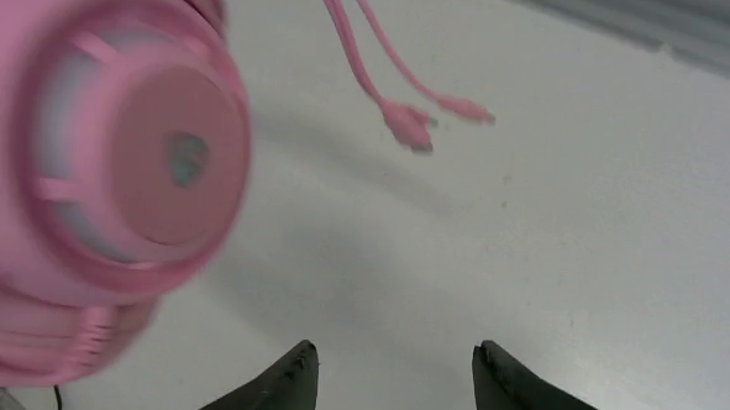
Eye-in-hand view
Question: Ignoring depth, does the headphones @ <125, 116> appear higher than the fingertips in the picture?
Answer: yes

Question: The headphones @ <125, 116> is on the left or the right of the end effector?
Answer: left

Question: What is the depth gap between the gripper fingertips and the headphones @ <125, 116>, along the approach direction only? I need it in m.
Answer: 0.030

